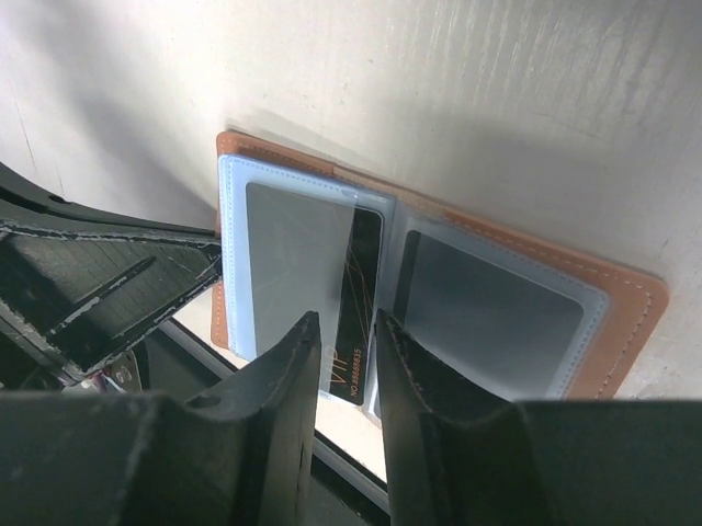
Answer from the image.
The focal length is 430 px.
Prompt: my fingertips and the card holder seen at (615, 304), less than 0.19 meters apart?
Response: yes

